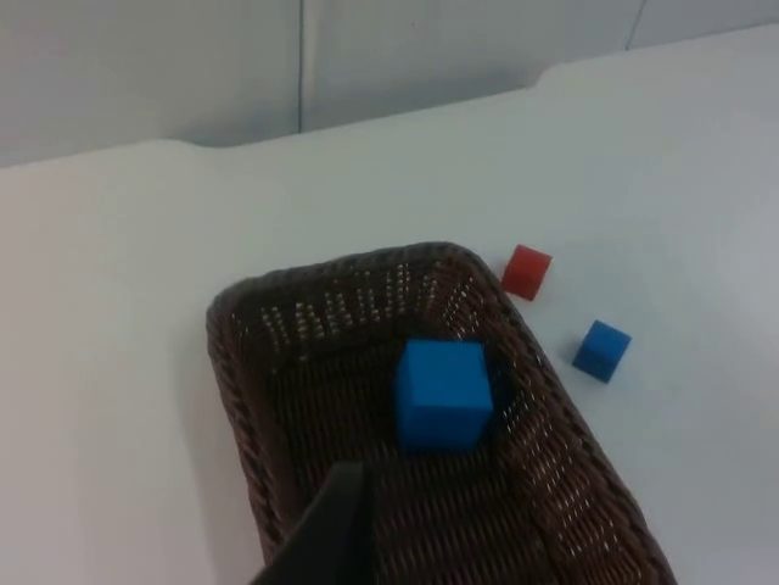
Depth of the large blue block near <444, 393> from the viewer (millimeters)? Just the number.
444
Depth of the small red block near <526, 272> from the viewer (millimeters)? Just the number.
576
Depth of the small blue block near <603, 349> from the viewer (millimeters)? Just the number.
531
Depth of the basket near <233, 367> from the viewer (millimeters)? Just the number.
442
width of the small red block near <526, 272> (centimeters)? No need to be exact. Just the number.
3
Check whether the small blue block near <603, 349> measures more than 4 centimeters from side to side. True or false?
false
